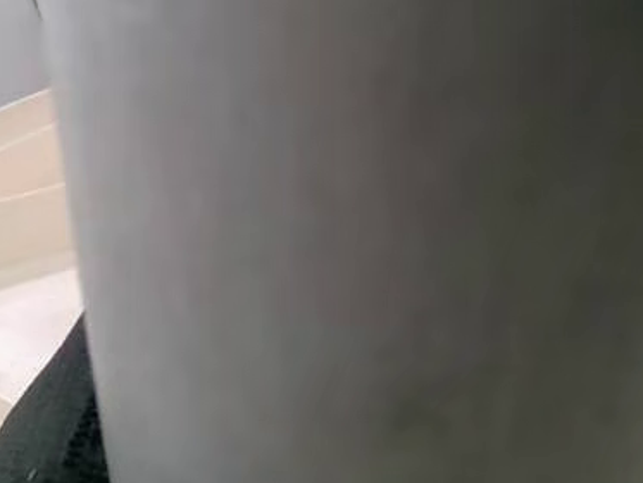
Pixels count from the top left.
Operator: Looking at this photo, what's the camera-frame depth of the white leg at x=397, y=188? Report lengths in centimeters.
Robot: approx. 4.7 cm
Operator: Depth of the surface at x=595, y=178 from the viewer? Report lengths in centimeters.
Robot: approx. 4.7 cm
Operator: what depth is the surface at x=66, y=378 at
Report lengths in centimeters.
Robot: approx. 6.8 cm
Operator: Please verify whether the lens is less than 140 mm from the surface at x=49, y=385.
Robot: yes
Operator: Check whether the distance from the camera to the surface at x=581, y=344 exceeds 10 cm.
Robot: no
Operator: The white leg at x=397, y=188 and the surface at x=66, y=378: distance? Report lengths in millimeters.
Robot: approx. 41 mm
